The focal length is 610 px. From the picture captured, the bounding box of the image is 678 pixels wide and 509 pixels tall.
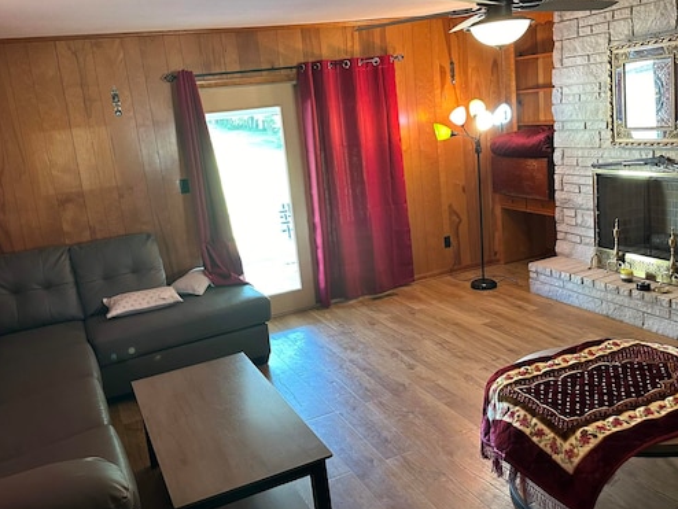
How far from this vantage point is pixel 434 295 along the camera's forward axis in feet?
17.3

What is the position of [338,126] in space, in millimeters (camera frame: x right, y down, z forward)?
(-7, -1051, 4997)

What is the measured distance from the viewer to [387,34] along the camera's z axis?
5.15 m

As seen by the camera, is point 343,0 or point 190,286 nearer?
point 343,0

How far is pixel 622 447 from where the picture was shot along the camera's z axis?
218cm

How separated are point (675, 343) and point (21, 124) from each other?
4510 mm

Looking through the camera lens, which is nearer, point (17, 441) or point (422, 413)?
point (17, 441)

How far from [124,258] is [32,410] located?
5.45 feet

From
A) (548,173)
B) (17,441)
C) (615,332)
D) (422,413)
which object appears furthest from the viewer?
(548,173)

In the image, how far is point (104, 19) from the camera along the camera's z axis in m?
3.50

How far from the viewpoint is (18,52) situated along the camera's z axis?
3.98 meters

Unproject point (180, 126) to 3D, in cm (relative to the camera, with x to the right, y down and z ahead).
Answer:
(-119, -96, 451)

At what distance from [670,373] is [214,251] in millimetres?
3106

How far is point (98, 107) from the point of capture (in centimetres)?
425

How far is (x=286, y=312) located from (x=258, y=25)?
2.30m

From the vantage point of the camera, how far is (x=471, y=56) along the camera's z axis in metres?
5.53

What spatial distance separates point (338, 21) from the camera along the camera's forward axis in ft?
15.5

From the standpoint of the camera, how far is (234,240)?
4.64m

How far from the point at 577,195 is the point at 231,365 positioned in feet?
10.3

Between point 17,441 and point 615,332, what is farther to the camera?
point 615,332

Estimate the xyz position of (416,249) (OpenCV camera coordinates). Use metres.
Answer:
(0.71, -0.05, 5.66)

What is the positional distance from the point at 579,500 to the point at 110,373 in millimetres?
2726

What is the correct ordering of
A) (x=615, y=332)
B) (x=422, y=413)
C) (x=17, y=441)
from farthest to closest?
(x=615, y=332), (x=422, y=413), (x=17, y=441)
